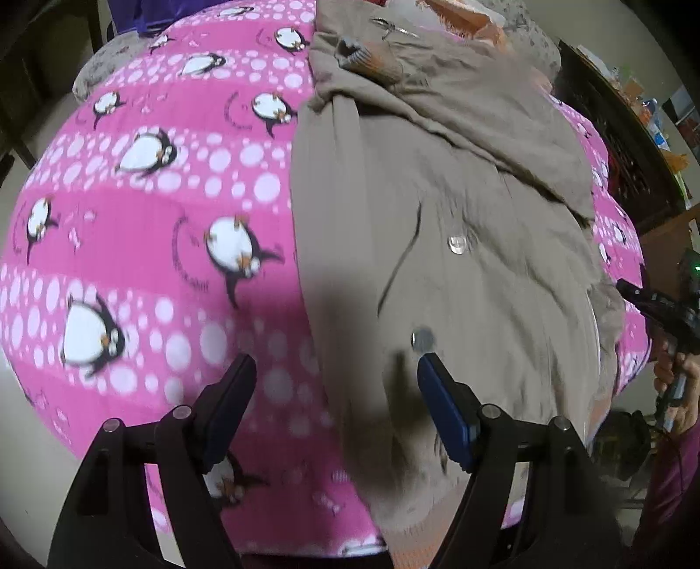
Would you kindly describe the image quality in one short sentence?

The image is somewhat soft and blurry, with wide-angle distortion.

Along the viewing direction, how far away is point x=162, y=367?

About 127 millimeters.

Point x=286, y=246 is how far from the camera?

About 168 millimeters.

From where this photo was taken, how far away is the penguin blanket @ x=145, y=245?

About 141 millimeters.

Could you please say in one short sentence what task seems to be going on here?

A beige garment seems to be getting folded or spread out with grippers.

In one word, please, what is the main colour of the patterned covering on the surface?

Pink

